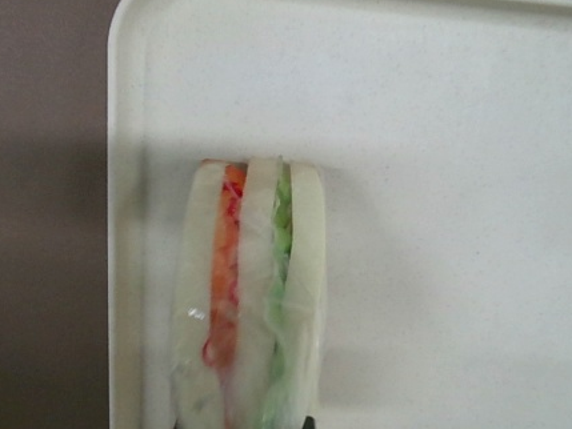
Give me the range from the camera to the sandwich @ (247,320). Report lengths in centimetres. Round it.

14 centimetres

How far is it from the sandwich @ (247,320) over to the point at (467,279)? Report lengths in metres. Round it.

0.12 metres

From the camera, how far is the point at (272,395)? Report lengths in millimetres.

134 millimetres

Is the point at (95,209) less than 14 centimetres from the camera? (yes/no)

no

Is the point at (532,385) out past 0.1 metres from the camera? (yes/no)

yes

